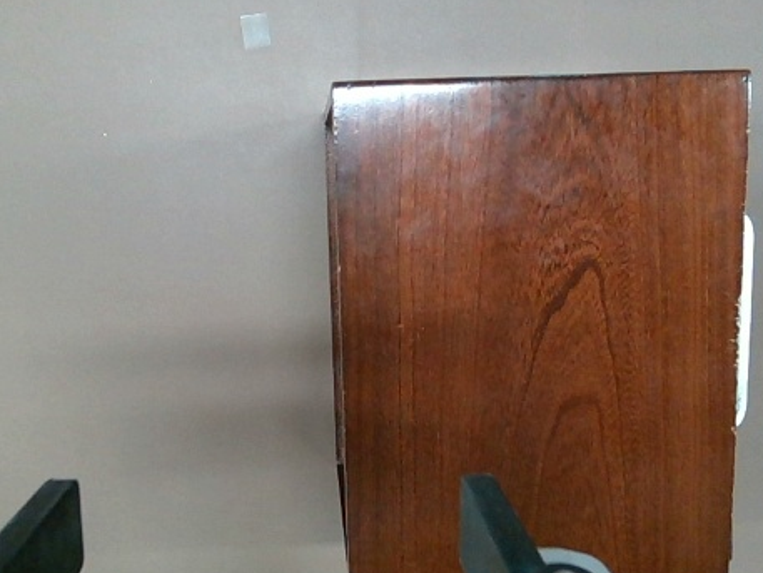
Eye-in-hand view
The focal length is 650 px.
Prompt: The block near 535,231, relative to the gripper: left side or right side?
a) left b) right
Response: b

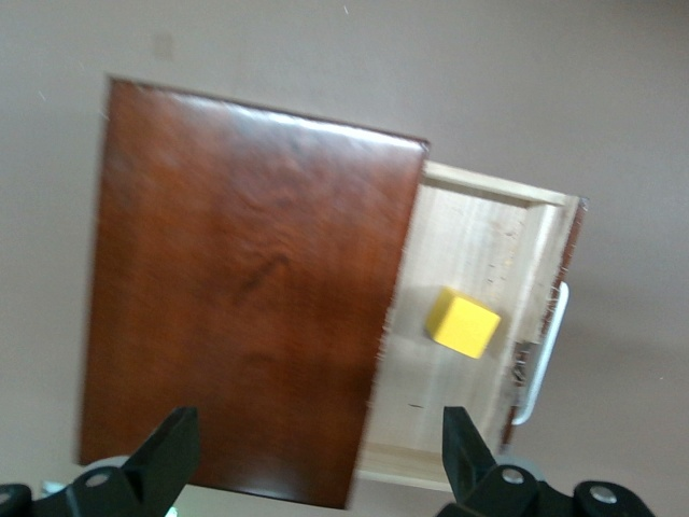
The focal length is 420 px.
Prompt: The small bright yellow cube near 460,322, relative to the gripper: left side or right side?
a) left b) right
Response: b

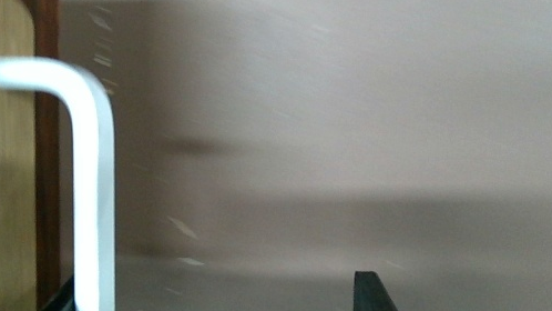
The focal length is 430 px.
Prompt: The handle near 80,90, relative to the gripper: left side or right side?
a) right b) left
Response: b

